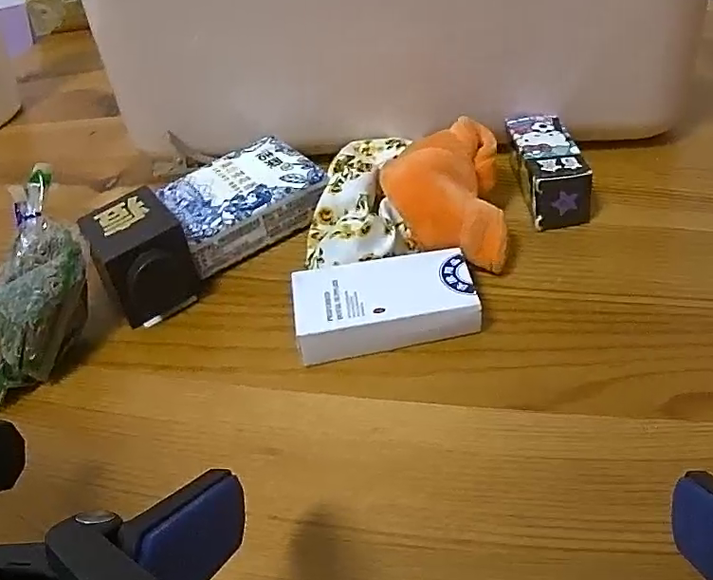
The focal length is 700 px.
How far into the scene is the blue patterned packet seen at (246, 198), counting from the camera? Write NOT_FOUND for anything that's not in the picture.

about 267 mm

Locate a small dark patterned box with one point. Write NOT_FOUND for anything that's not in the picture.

(549, 171)

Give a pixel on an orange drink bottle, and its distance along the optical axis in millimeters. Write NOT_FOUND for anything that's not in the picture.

NOT_FOUND

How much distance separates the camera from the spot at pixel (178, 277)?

about 248 mm

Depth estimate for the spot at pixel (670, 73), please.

about 272 mm

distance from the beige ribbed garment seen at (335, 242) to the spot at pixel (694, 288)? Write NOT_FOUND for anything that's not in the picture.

NOT_FOUND

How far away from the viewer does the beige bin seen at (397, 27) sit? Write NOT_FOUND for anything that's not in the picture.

about 267 mm

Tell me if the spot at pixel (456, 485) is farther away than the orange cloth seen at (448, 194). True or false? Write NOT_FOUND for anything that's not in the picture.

false

